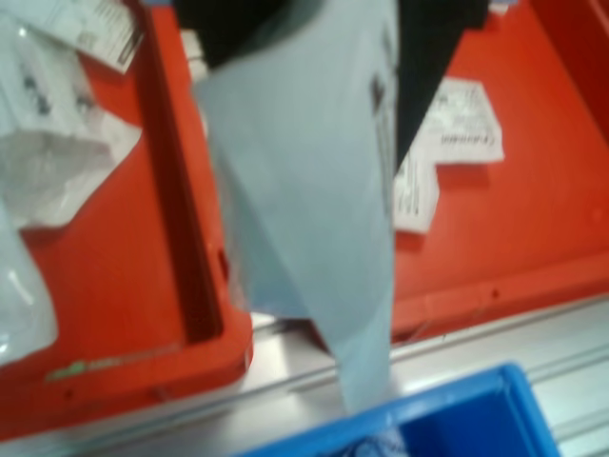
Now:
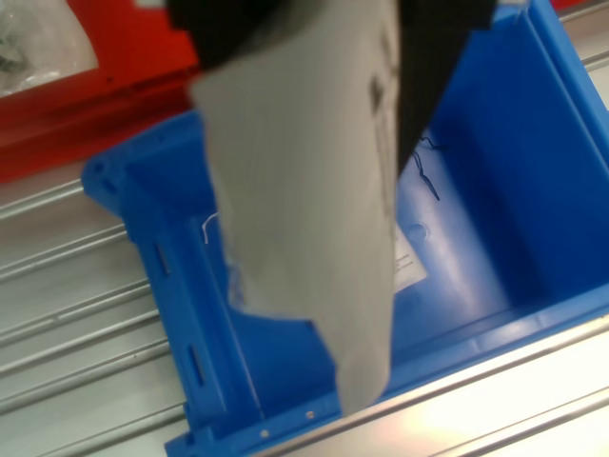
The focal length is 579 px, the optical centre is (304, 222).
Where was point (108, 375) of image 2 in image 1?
out of view
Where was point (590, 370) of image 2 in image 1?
out of view
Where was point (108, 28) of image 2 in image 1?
[72, 290]
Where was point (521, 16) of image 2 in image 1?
[501, 397]
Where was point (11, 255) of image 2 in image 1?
out of view
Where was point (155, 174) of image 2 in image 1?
out of view
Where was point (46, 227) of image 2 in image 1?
out of view
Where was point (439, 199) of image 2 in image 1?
out of view
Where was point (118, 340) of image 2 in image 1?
out of view
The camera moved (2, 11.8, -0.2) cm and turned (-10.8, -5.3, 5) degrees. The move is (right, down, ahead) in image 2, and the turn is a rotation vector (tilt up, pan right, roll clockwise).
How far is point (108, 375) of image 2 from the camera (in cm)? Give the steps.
Same point in image 1: out of view, so can't triangulate
Depth ≈ 36.1 cm
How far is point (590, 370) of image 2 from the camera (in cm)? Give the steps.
Same point in image 1: out of view, so can't triangulate
Depth ≈ 35.0 cm
